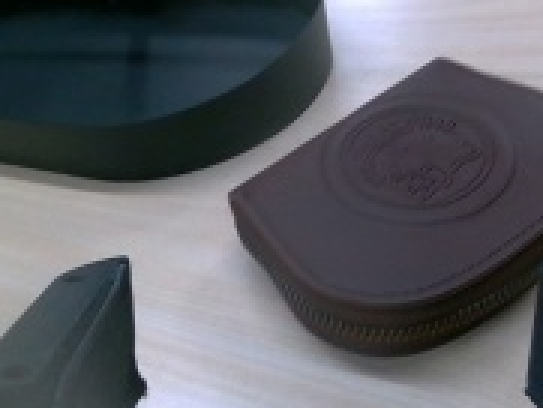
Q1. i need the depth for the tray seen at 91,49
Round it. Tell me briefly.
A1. That's 38 cm.

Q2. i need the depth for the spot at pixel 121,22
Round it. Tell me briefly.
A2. That's 40 cm.

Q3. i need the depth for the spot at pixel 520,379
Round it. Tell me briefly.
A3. That's 17 cm.

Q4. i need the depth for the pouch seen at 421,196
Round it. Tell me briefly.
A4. That's 20 cm.

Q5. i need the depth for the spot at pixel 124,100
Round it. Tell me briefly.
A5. That's 33 cm.

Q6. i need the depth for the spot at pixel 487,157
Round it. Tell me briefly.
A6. That's 20 cm.

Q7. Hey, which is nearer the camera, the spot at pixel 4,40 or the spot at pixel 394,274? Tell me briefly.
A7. Looks like the spot at pixel 394,274.

